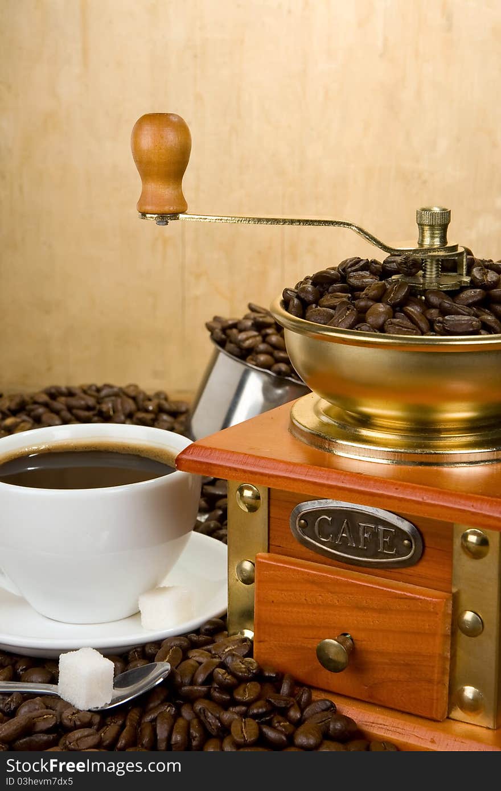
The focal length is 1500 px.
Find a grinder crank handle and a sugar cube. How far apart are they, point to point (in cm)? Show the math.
Grinder crank handle: at (171, 202), depth ~ 54.5 cm
Sugar cube: at (85, 679), depth ~ 50.5 cm
Difference across the image ~ 16.8 cm
Depth difference = 54.5 - 50.5 = 4.0 cm
Distance = sqrt(difference across the image**2 + depth difference**2) = sqrt(16.8**2 + 4.0**2) = 17.3 cm
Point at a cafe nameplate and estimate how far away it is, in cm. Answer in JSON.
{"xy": [357, 533], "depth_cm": 50.7}
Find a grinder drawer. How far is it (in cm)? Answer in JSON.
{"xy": [371, 625], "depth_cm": 51.0}
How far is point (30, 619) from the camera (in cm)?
56.1
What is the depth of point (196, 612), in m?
0.565
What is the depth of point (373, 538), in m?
0.504
